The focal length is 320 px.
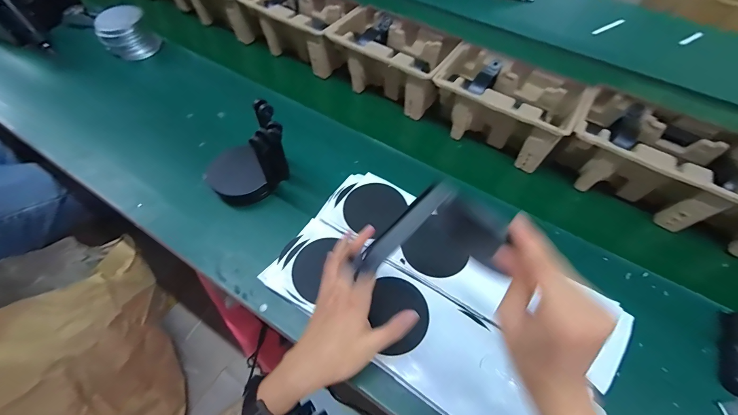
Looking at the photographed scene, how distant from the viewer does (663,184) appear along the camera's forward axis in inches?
19.29

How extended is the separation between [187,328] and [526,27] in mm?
1434

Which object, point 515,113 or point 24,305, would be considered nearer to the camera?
point 515,113

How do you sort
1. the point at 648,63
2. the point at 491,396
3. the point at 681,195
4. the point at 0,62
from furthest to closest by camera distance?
the point at 648,63, the point at 0,62, the point at 681,195, the point at 491,396

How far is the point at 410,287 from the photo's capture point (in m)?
0.427

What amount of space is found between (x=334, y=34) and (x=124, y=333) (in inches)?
31.19

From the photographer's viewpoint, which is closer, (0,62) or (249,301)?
(249,301)

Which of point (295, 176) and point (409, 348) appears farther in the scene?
point (295, 176)

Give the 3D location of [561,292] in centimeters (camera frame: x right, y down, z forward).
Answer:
(12.6, 5.5, 21.0)

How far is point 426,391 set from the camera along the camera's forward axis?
0.369 m

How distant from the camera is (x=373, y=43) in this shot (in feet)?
1.883

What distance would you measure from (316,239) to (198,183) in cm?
24.0

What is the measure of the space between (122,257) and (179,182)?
39.4 cm

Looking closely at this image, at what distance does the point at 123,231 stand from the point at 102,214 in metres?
0.065

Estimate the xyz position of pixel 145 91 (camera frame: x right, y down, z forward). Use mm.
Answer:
(-472, -244, 680)

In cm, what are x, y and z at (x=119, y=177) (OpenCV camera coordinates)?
(-42.7, -5.2, 55.4)

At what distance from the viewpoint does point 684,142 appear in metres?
0.509

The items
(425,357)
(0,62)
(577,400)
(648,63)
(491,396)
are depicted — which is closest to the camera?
(577,400)

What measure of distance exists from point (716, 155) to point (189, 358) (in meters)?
1.329

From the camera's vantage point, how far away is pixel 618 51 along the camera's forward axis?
2.769 feet

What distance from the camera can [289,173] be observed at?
0.536 metres

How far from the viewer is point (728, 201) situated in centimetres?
42.8

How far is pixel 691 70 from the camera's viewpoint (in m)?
0.776
